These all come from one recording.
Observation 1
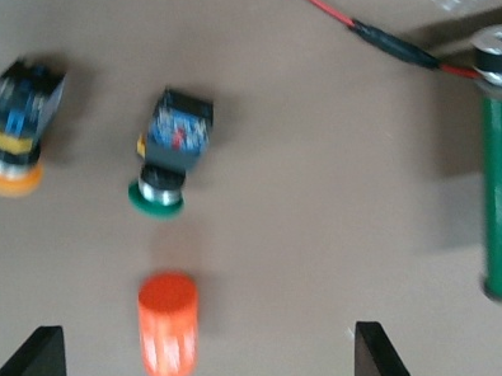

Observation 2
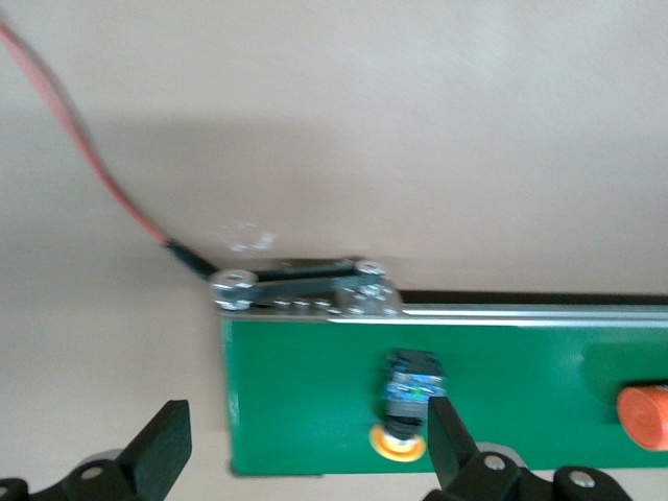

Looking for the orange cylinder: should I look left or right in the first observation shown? left
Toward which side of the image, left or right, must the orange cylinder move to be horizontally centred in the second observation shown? left
